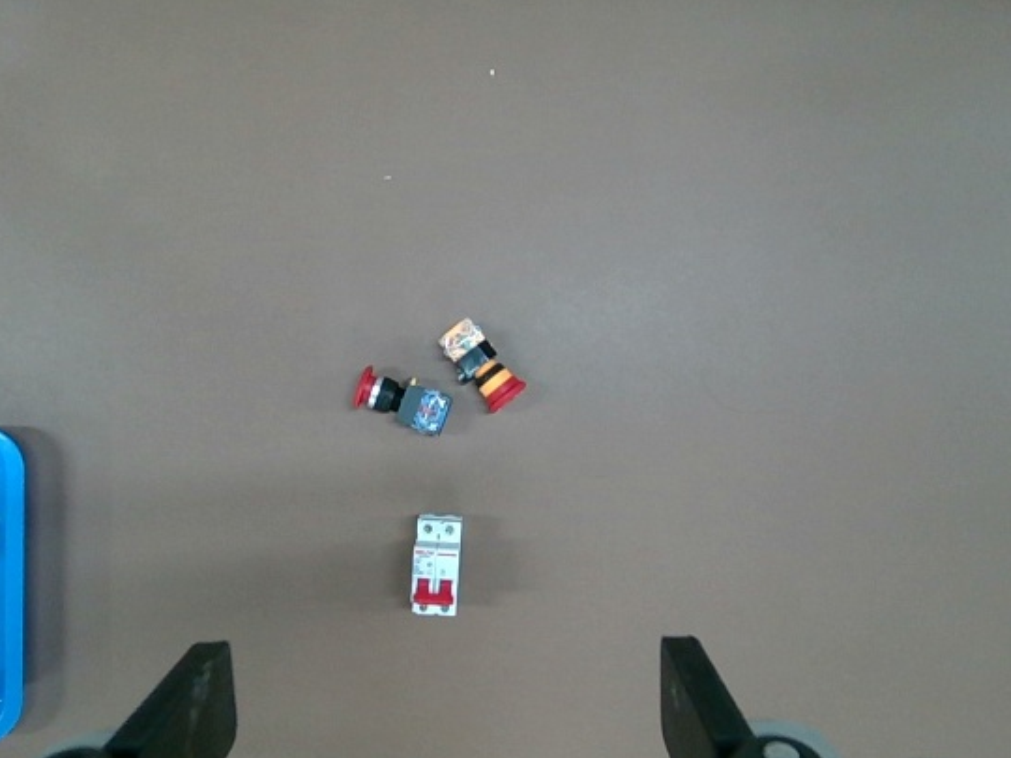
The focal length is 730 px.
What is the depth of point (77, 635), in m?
0.623
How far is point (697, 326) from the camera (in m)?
0.628
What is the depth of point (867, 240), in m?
0.629
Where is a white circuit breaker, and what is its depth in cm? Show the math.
Position in the image: (439, 534)
Edges: (432, 613), (439, 515)
Span in pixels = sqrt((439 - 432)^2 + (613 - 515)^2) = 98 px
True span: about 7.7 cm
Depth = focal length * true span / span in pixels = 730 * 7.7 / 98 = 57.4 cm
